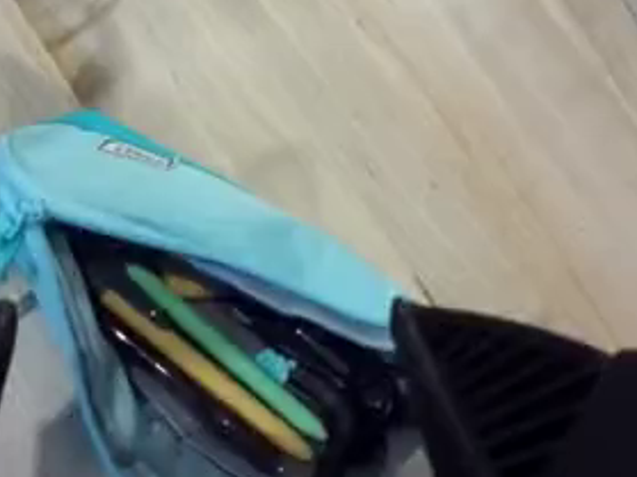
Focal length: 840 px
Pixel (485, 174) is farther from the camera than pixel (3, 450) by 63 mm.
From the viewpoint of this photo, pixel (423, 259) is 416 mm away.
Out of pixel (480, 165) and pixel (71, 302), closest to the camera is pixel (71, 302).
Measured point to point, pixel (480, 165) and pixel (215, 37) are 147 mm apart.
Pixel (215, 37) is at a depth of 424 mm.
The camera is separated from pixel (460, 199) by 425 mm.
